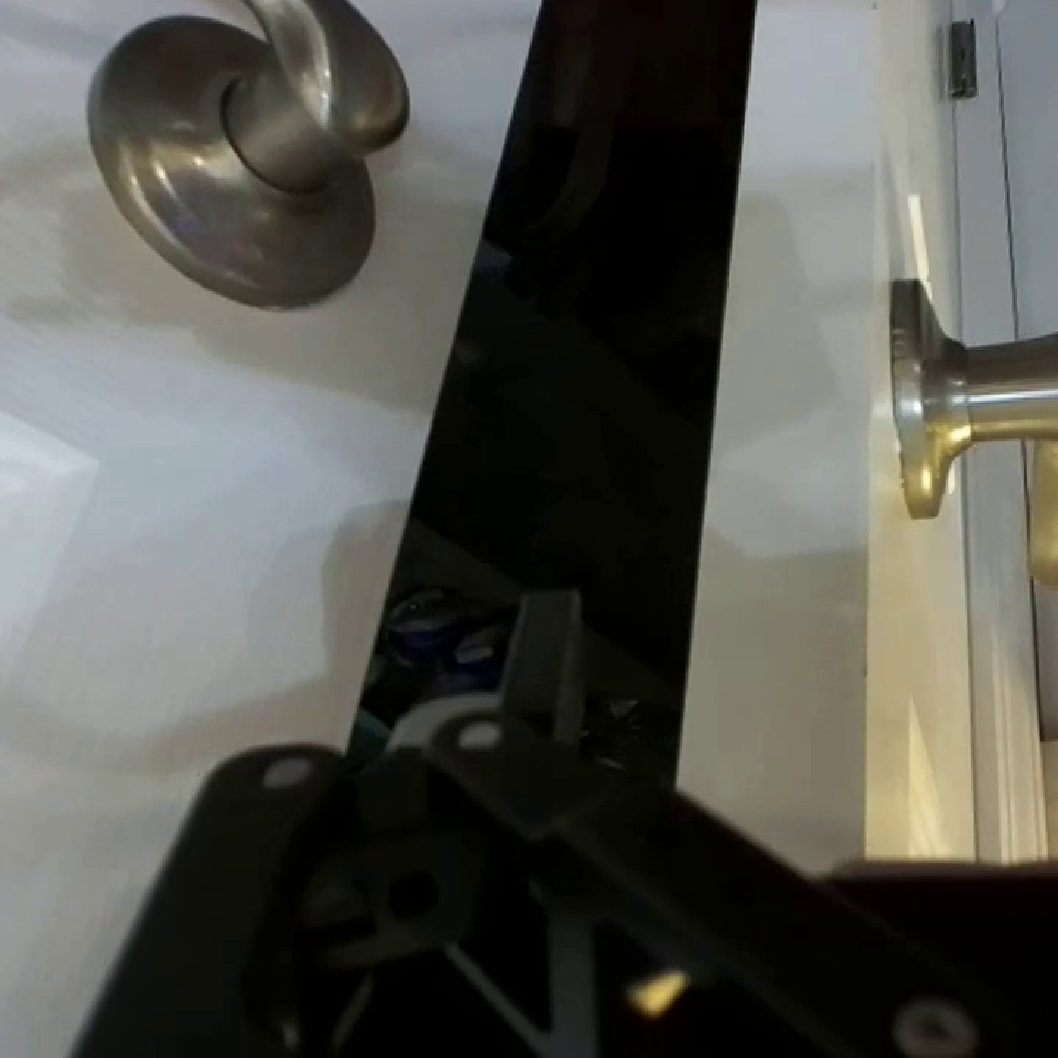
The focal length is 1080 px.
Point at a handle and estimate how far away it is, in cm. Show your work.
Pixel: (321, 108)
Edges: (228, 95), (407, 95)
Size in pixels = 407 - 228 = 179 px
Actual size ≈ 3.7 cm
Distance from the camera = focal length · actual size / size in pixels = 1080 · 3.7 / 179 = 22.3 cm
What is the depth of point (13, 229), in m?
0.203
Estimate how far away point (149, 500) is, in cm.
21.2
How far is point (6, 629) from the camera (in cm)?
18.9
